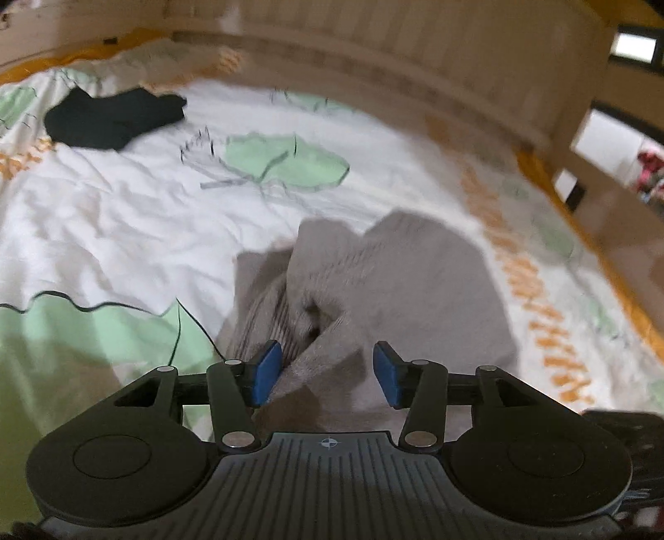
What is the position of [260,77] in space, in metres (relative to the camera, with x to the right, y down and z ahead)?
(-0.247, -0.706, 0.908)

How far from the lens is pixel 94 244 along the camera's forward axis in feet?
0.74

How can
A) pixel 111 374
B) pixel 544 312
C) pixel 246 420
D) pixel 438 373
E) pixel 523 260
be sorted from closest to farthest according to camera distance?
pixel 246 420 → pixel 438 373 → pixel 111 374 → pixel 544 312 → pixel 523 260

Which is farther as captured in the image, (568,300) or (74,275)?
(568,300)

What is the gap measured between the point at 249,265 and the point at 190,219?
0.317ft

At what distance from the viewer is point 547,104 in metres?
0.95

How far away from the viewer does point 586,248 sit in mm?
610

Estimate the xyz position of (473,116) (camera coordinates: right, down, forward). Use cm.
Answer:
(60.3, -68.0, 107.0)

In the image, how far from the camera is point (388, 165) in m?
0.59

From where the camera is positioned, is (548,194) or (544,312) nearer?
(544,312)

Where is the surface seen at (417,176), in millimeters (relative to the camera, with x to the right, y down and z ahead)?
(182, -211, 602)

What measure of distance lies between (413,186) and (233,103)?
1.539 ft

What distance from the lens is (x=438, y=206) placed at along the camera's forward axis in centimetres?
51.6

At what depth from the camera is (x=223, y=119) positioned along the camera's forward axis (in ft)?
1.81

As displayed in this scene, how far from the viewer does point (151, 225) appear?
0.894ft

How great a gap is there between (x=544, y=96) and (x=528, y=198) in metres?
0.67

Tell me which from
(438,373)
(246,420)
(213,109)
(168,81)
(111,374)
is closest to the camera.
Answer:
(246,420)

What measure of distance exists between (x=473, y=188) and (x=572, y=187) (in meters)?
0.70

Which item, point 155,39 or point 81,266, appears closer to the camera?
point 81,266

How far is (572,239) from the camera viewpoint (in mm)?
625

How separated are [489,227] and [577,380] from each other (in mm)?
335

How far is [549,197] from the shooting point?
0.85m

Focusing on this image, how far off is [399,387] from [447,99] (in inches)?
51.43
